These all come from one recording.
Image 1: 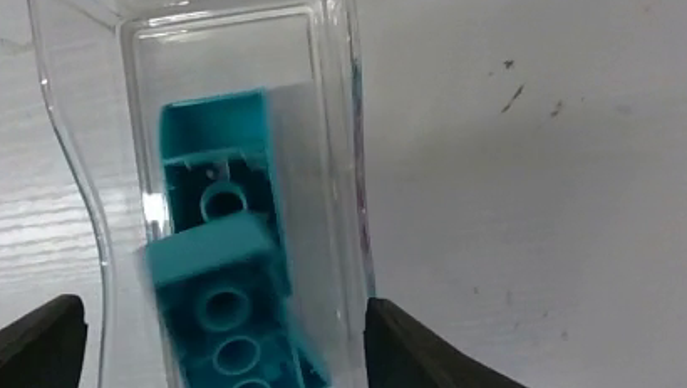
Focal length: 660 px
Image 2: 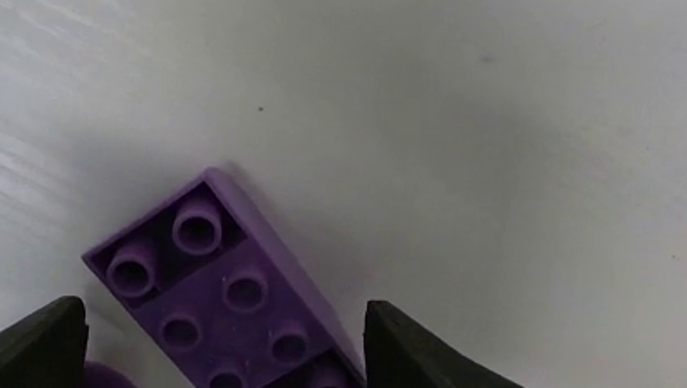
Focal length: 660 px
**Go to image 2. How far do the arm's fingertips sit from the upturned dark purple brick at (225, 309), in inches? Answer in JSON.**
{"value_in": 0.6}

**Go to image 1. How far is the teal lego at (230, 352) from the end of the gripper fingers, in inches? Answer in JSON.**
{"value_in": 1.1}

